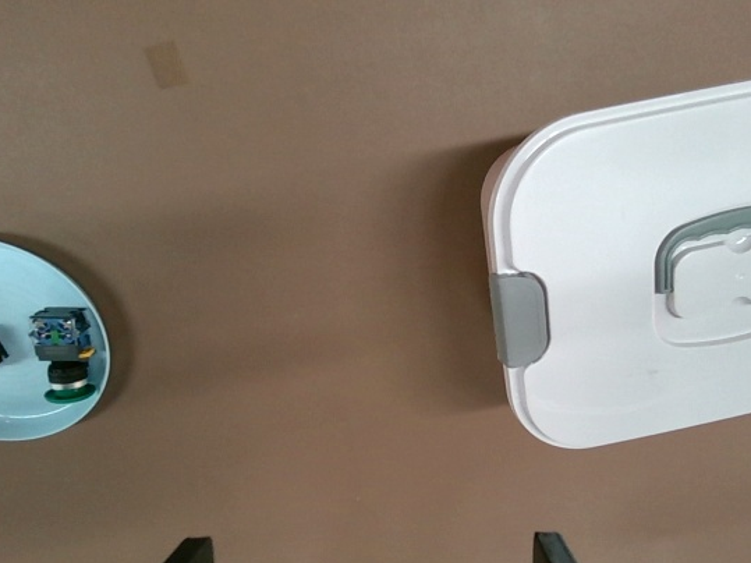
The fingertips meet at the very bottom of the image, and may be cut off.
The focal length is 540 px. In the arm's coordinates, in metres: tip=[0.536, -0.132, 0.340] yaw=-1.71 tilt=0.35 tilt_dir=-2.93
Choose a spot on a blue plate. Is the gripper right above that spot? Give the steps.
Blue plate: at (9, 282)
Spot straight below the gripper: (349, 254)
Offset right in the picture ≈ -0.286 m
Offset up in the picture ≈ -0.009 m
Picture right, in the arm's axes = (cos(yaw), sin(yaw)) = (cos(-1.71), sin(-1.71)) = (-0.139, -0.990)
Picture up, in the arm's axes = (-sin(yaw), cos(yaw)) = (0.990, -0.139)
Move = offset right × picture right + offset up × picture up = -0.286 × (-0.139, -0.990) + (-0.009) × (0.990, -0.139) = (0.031, 0.284) m
Target = tip + move = (0.536, -0.132) + (0.031, 0.284) = (0.567, 0.152) m
Distance to move = √(0.031² + 0.284²) = 0.286 m
Lined up (within 0.02 m)? 0.286 ≥ 0.02, so no
